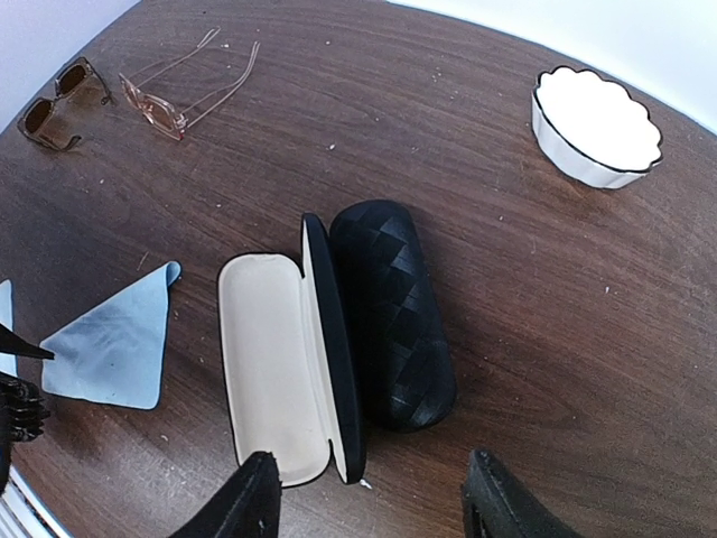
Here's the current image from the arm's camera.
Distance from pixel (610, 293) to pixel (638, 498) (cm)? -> roughly 16.5 centimetres
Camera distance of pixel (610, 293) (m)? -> Roughly 0.262 metres from the viewpoint.
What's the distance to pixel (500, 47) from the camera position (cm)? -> 39.6 centimetres or so.
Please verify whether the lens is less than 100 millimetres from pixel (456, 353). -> No.
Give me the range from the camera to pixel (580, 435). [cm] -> Around 22.0 centimetres.
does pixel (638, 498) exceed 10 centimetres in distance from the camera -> Yes.
